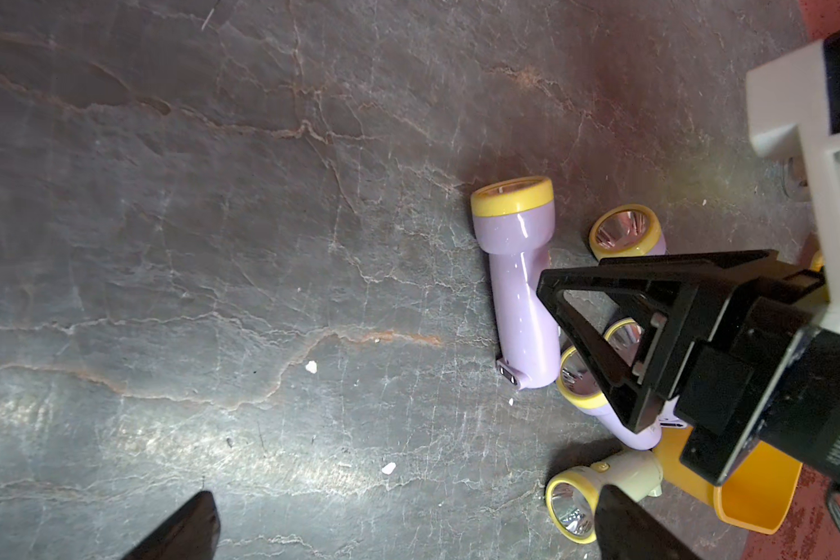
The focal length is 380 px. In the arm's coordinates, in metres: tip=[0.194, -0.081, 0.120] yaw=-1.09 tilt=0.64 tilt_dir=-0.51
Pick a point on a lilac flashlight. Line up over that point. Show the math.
Lilac flashlight: pixel (514, 204)
Where the gripper would land: (290, 374)
Gap right in the image ~ 0.108 m
Gap up in the image ~ 0.077 m
Image right, in the arm's axes = (cos(yaw), sin(yaw)) = (cos(-1.09), sin(-1.09)) = (0.462, -0.887)
Image up, in the arm's axes = (-sin(yaw), cos(yaw)) = (0.887, 0.462)
Move = gap right * image right + gap up * image up = 0.108 * (0.462, -0.887) + 0.077 * (0.887, 0.462) = (0.118, -0.060) m
New position = tip + move = (0.194, -0.081) + (0.118, -0.060) = (0.312, -0.141) m
Distance to move = sqrt(0.118**2 + (-0.060)**2) = 0.132 m
Already lined up (within 0.02 m)? 0.132 >= 0.02, so no
